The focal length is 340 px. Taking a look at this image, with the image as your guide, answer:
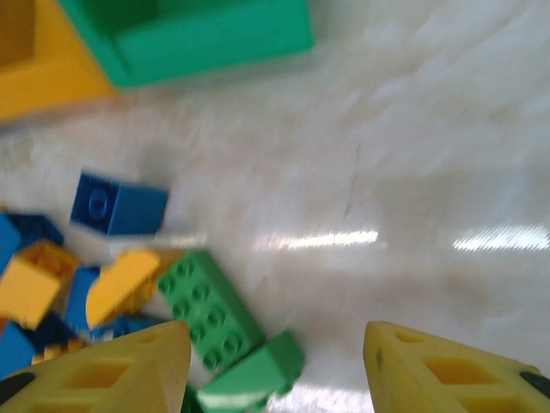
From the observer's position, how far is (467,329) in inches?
6.18

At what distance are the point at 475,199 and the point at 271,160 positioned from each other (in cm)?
10.7

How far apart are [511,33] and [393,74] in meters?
0.054

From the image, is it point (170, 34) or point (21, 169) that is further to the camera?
point (21, 169)

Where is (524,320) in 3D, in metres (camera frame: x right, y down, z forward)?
(0.111, 0.049, 0.149)

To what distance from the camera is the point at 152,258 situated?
18.3cm

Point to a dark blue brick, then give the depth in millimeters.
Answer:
[115,206], 181 millimeters

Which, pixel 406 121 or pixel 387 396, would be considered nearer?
pixel 387 396

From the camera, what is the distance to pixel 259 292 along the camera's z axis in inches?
7.66

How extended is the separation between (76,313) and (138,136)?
0.125 meters

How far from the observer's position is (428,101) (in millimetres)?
169

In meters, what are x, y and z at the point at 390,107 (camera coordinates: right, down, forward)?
(0.060, -0.053, 0.175)

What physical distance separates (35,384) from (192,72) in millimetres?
162

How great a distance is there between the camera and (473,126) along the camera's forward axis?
0.161m

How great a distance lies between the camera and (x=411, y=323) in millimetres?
166

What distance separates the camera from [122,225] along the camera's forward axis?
0.616ft

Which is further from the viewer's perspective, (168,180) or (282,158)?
(168,180)

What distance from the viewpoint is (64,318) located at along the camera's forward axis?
246 millimetres

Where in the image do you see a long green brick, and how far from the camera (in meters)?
(210,311), 0.182 meters
